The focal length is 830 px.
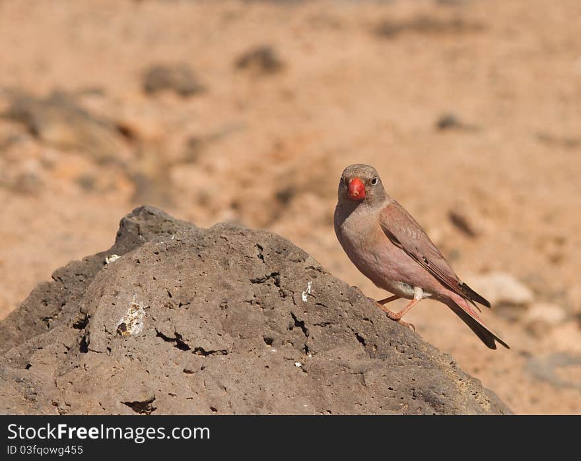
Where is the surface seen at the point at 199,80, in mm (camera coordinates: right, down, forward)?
(-1964, -3257, 17922)

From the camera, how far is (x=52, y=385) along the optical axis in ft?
14.0

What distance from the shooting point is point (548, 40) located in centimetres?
1939

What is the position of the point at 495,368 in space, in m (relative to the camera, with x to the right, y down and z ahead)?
(2.03, 1.36, 8.19)

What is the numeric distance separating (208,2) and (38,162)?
12.1m

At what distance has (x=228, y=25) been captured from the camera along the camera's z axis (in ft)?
69.8

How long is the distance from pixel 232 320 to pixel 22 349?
1.19 m

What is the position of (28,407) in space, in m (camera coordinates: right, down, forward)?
(-1.31, 0.89, 4.13)

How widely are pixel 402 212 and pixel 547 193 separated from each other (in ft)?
26.3

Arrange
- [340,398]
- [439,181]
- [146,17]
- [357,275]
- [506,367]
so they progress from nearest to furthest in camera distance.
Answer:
[340,398]
[506,367]
[357,275]
[439,181]
[146,17]

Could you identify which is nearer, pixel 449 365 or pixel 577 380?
pixel 449 365

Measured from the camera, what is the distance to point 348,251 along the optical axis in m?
5.32

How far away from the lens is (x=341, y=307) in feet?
15.2

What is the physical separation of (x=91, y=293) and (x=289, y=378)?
120cm

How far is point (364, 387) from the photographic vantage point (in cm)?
442

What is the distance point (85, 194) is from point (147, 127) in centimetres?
308

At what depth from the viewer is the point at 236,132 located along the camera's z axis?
15.1 metres

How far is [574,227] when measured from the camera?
12055 millimetres

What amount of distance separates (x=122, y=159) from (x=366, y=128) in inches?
172

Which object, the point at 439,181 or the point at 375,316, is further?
the point at 439,181

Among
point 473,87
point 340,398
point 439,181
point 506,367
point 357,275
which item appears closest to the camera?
point 340,398

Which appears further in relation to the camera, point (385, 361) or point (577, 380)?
point (577, 380)

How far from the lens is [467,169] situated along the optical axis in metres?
13.3
